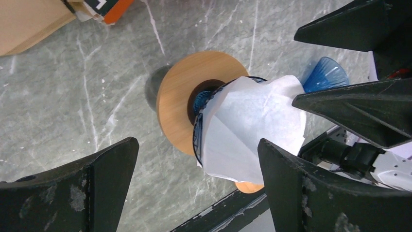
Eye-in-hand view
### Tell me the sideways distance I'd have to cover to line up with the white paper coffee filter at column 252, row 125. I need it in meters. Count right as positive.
0.040

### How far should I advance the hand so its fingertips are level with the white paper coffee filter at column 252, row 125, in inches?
0.4

